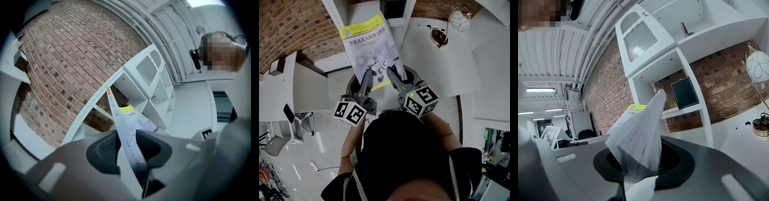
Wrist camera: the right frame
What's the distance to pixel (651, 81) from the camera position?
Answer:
about 49.8 centimeters
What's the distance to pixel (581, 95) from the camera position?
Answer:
about 276.6 centimeters
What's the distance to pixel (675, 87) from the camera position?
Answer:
about 29.3 centimeters
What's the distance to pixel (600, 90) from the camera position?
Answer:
about 134.3 centimeters
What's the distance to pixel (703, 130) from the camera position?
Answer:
about 36.1 centimeters
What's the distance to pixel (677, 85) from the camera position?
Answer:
about 28.7 centimeters
